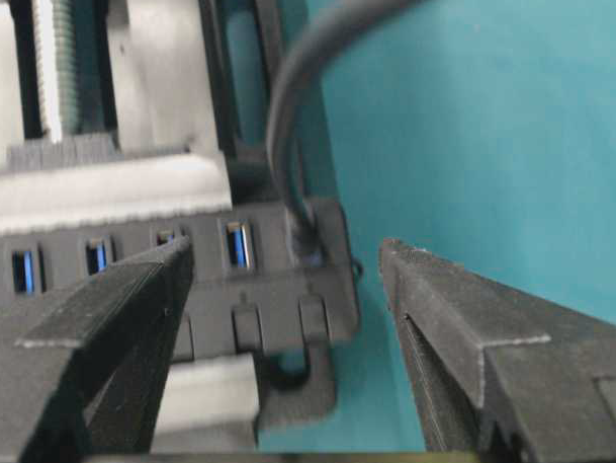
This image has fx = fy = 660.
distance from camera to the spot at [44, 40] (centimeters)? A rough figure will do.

about 21 centimeters

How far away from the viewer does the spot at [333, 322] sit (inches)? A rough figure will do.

about 8 inches

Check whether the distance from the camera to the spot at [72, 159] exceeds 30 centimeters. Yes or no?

no

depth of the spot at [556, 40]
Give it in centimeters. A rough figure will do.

about 29 centimeters

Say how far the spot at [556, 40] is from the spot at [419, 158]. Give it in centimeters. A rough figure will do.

about 9 centimeters

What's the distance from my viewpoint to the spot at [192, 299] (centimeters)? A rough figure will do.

about 20 centimeters

